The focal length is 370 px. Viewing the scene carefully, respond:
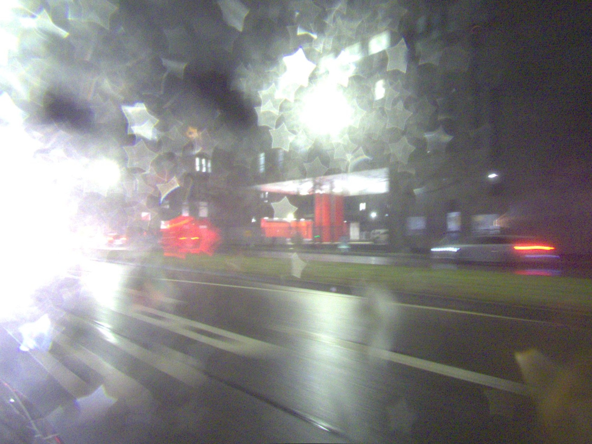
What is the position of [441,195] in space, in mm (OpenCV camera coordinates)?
(11675, -2037, 29083)

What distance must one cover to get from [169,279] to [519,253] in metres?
14.4

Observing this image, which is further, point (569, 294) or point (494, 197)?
point (494, 197)

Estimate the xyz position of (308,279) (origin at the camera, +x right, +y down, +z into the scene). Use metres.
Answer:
(0.33, 1.44, 9.58)

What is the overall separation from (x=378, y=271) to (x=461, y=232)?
64.6 ft

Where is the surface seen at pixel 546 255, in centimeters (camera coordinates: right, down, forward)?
(1060, 139, 1514)

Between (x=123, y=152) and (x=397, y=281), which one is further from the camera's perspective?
(x=123, y=152)

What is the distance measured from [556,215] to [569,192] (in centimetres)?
160

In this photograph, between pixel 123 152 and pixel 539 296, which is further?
pixel 123 152

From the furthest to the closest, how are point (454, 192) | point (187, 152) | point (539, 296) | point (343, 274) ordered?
point (187, 152), point (454, 192), point (343, 274), point (539, 296)

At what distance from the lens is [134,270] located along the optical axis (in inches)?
558

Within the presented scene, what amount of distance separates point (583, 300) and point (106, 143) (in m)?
87.6

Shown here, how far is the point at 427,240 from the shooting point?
29.8 m

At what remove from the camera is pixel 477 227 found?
2704 centimetres

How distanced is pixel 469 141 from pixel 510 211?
19.7 feet

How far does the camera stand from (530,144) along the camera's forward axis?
24707 mm

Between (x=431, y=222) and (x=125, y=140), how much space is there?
6344 cm

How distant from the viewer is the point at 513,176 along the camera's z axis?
83.5 feet

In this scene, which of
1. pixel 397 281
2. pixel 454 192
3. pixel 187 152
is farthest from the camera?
pixel 187 152

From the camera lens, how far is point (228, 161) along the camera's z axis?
121 ft

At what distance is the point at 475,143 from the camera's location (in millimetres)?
23238

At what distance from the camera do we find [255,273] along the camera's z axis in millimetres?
10742

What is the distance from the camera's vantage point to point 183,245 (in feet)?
117
